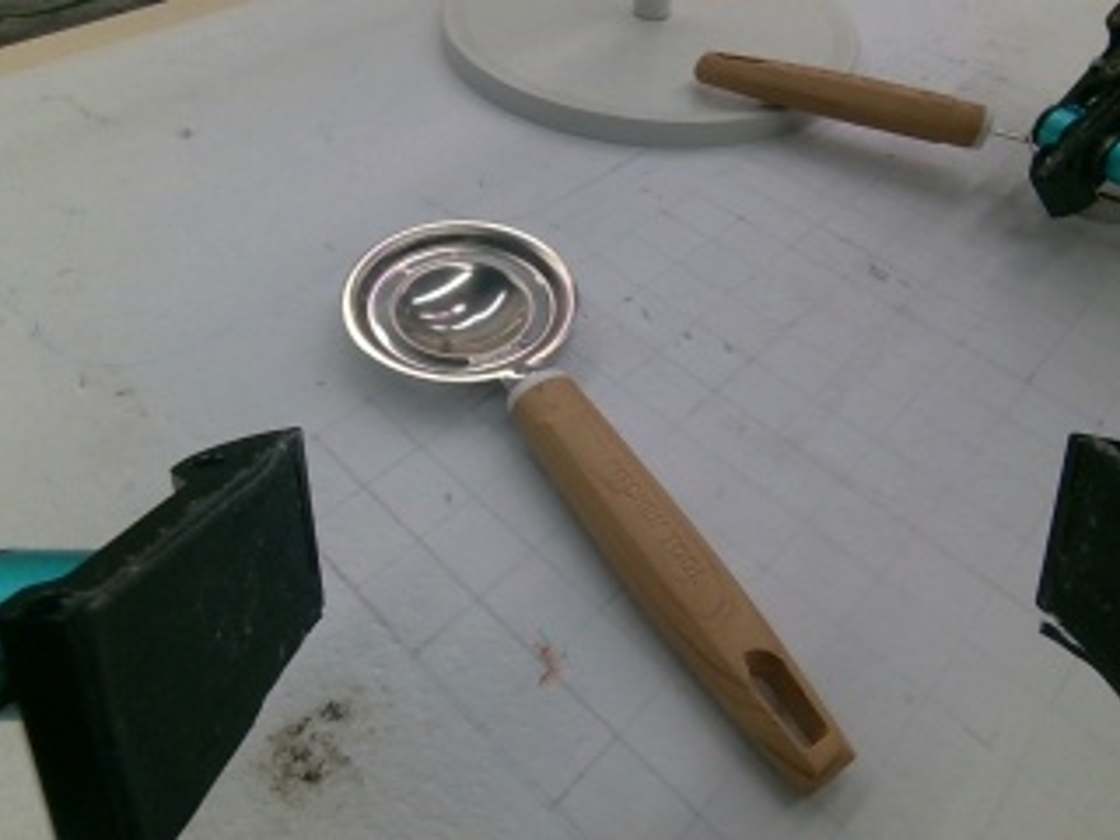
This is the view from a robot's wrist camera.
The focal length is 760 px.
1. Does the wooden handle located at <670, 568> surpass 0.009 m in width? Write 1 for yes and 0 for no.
1
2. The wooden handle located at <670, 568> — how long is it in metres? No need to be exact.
0.12 m
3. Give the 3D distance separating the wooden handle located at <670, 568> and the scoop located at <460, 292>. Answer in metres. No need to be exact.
0.12 m
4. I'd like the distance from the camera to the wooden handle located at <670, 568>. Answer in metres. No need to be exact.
0.18 m
